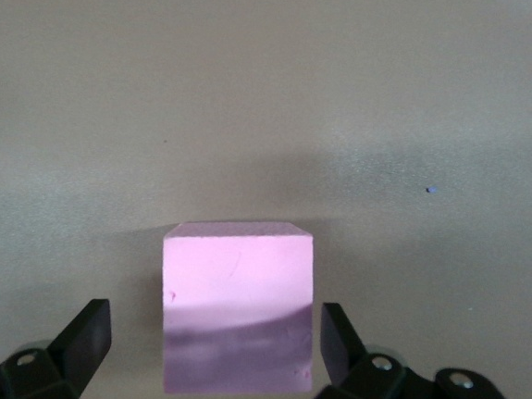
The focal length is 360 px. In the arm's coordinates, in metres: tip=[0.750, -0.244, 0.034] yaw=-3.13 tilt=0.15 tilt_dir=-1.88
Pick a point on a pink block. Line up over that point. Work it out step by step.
Pink block: pixel (238, 306)
Where the gripper would land: (216, 320)
Offset right in the image ≈ 0.009 m
Offset up in the image ≈ 0.012 m
Image right, in the arm's axes = (cos(yaw), sin(yaw)) = (cos(-3.13), sin(-3.13)) = (-1.000, -0.012)
Image up, in the arm's axes = (-sin(yaw), cos(yaw)) = (0.012, -1.000)
Move = offset right × image right + offset up × image up = 0.009 × (-1.000, -0.012) + 0.012 × (0.012, -1.000) = (-0.009, -0.012) m
Goal = tip + move = (0.750, -0.244) + (-0.009, -0.012) = (0.741, -0.256) m
Distance to move = √((-0.009)² + (-0.012)²) = 0.015 m
Already lined up (within 0.02 m)? 0.015 < 0.02, so yes
